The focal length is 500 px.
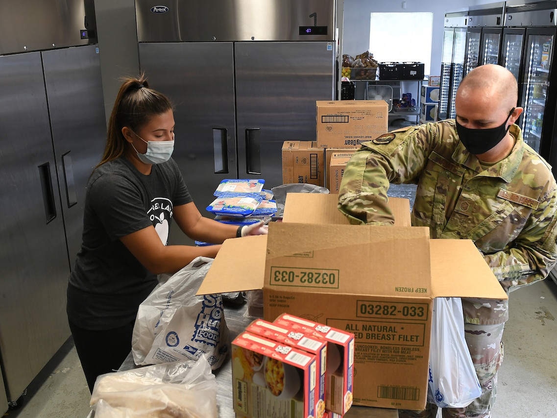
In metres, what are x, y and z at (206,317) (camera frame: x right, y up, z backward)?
(-0.20, -0.31, -1.44)

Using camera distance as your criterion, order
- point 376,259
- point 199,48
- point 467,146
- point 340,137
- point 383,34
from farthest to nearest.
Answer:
point 383,34
point 199,48
point 340,137
point 467,146
point 376,259

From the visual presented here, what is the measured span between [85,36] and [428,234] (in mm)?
3162

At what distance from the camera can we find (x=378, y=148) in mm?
1864

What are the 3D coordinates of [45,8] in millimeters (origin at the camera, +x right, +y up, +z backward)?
(-1365, 1177, -2985)

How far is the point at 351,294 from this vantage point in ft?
3.63

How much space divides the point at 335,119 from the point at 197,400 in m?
1.91

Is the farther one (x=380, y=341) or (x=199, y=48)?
(x=199, y=48)

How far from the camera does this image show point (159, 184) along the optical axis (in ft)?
6.15

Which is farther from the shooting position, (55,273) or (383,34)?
(383,34)

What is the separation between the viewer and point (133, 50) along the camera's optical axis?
4.24 metres

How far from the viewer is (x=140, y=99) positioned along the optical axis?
174 cm

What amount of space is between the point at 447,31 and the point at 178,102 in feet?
20.0

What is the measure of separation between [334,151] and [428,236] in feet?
5.63

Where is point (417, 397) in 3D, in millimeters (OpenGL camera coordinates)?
(324, -441, -1171)

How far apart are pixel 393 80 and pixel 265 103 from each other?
4931mm

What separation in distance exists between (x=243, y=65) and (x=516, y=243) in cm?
269

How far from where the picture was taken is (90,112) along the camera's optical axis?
3.50 metres

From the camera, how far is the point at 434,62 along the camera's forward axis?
34.6 ft

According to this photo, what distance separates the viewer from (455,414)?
178 cm

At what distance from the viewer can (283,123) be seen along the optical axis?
402 cm

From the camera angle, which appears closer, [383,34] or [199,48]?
[199,48]

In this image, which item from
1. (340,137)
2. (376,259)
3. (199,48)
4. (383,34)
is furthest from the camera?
(383,34)
